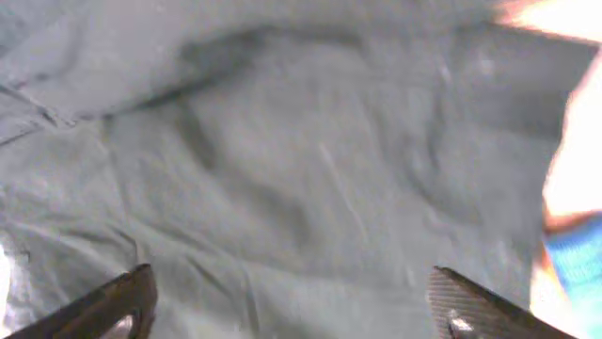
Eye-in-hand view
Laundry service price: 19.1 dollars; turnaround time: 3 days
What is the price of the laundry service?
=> The laundry service costs 19.1 dollars.
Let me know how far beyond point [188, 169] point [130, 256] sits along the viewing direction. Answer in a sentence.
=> Along the optical axis, point [130, 256] is offset behind point [188, 169] by 5.3 cm.
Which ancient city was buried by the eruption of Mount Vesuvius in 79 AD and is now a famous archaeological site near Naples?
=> The city was Pompeii.
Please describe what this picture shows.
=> A slightly blurry close-up of a wrinkled dark grey cloth on a pale surface, with two dark gripper tips at the bottom and something blue at the right edge.
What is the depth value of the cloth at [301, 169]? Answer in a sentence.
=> The estimated depth of the cloth at [301, 169] from the camera is 19.3 cm.
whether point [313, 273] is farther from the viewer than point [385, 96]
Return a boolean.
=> True
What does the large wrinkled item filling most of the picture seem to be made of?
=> Soft fabric
